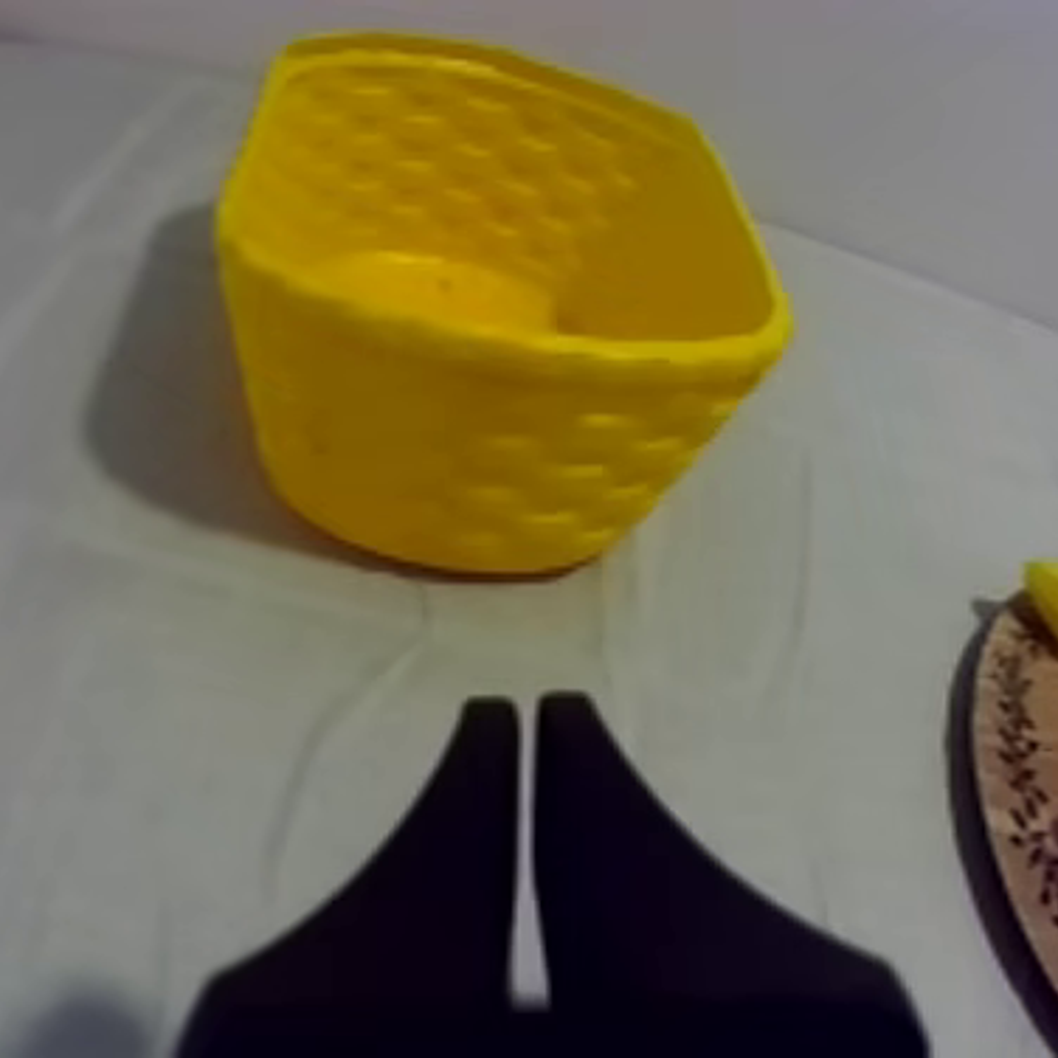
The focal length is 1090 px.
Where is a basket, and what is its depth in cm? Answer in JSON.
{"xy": [536, 237], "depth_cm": 51.2}
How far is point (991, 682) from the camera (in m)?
0.408
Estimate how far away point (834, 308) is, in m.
0.656
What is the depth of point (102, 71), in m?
0.684
